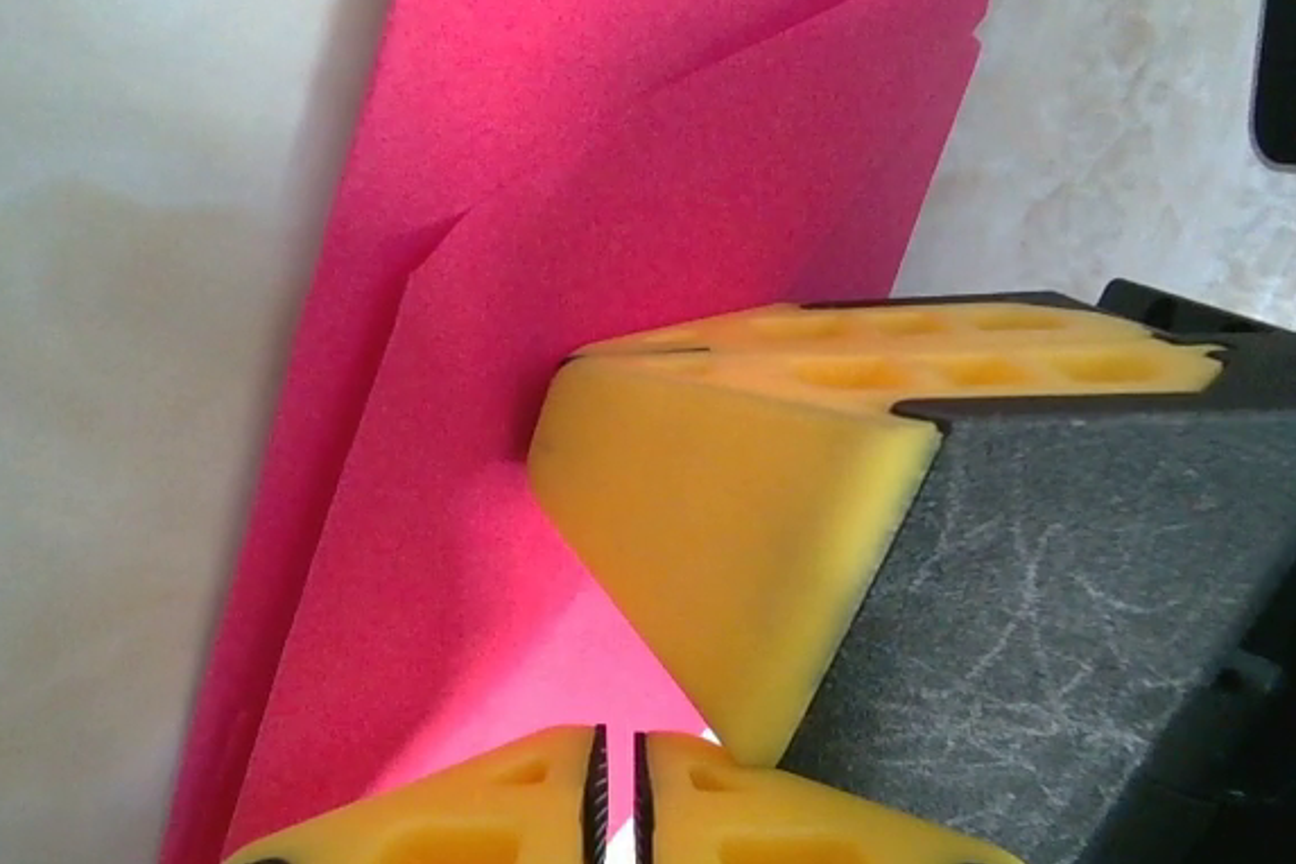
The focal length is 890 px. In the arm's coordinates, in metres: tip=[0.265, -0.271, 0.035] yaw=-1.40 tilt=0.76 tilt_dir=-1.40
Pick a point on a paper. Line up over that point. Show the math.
Paper: pixel (648, 116)
Going straight down, the gripper lands at: (504, 674)
Offset right in the picture: about 0.021 m
Offset up in the picture: about 0.062 m
Picture right, in the arm's axes = (cos(yaw), sin(yaw)) = (cos(-1.40), sin(-1.40)) = (0.170, -0.985)
Picture up, in the arm's axes = (-sin(yaw), cos(yaw)) = (0.985, 0.170)
Move = offset right * picture right + offset up * picture up = 0.021 * (0.170, -0.985) + 0.062 * (0.985, 0.170) = (0.065, -0.010) m
New position = tip + move = (0.265, -0.271) + (0.065, -0.010) = (0.330, -0.281) m
Distance to move = sqrt(0.065^2 + (-0.010)^2) = 0.066 m
Lined up already (within 0.02 m)? 0.066 >= 0.02, so no
